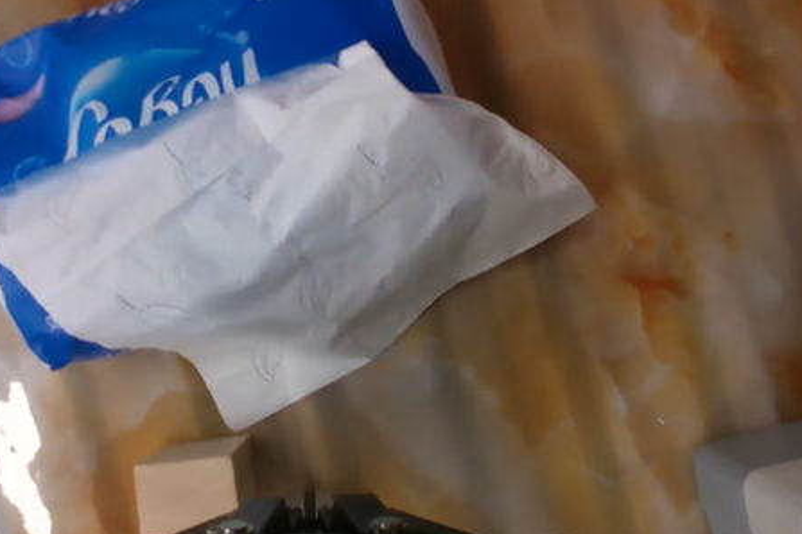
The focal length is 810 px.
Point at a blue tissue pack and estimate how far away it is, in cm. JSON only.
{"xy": [106, 72], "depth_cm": 22.2}
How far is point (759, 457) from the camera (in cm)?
23.2
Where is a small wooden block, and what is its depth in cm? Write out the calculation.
Pixel: (198, 477)
Edge pixels: (137, 503), (252, 460)
Apparent size = sqrt((252 - 137)**2 + (503 - 460)**2) = 123 px
Real size ~ 3.7 cm
Distance from the camera = focal length * real size / apparent size = 810 * 3.7 / 123 = 24.4 cm
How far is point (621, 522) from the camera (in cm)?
26.2
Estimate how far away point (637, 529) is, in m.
0.26
